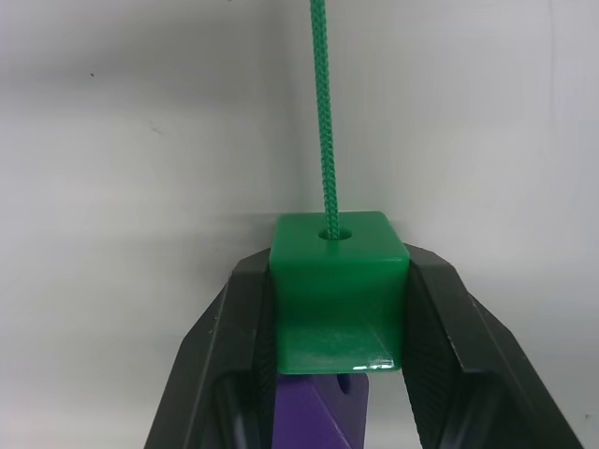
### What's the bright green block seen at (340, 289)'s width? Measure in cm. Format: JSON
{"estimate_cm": 2.6}

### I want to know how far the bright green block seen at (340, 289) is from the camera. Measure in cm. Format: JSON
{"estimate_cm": 7.5}

